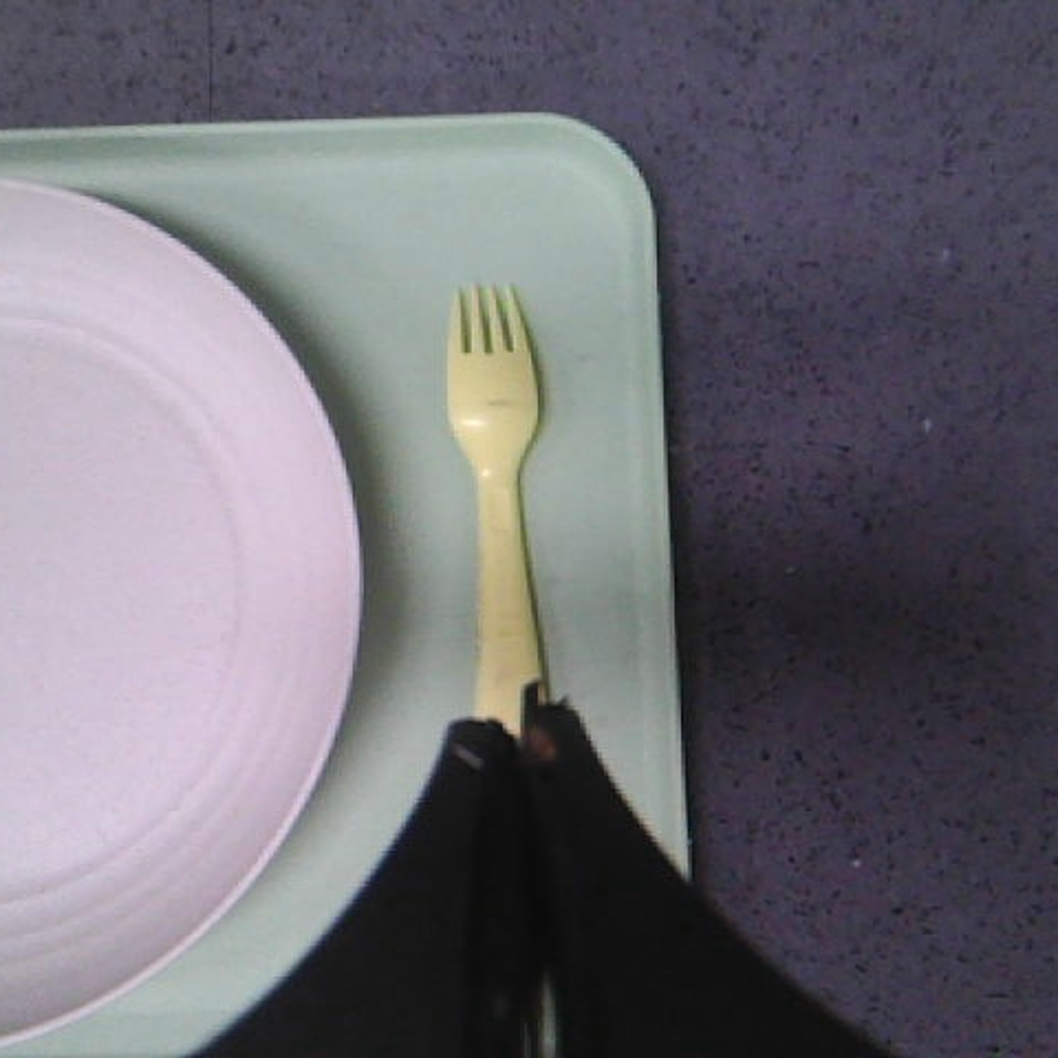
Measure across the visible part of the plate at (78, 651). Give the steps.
Real size ≈ 20.9 cm
Opposite edges: (79, 195), (79, 1015)
Apparent size = 1015 - 195 = 820 px
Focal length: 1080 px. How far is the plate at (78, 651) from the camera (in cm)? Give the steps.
Distance from the camera = focal length * real size / apparent size = 1080 * 20.9 / 820 = 27.5 cm
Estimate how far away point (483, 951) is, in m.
0.07
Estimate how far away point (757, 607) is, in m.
0.31
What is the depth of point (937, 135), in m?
0.33
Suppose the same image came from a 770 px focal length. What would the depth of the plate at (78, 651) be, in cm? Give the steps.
Distance from the camera = focal length * real size / apparent size = 770 * 20.9 / 820 = 19.6 cm
